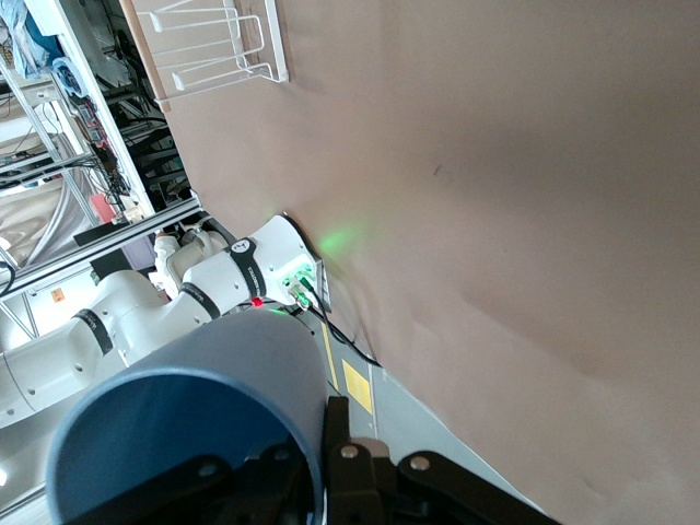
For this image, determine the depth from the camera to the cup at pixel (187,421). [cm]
18.5 centimetres
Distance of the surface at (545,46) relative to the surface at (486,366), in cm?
43.3 centimetres
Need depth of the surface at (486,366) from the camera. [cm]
62.1 centimetres
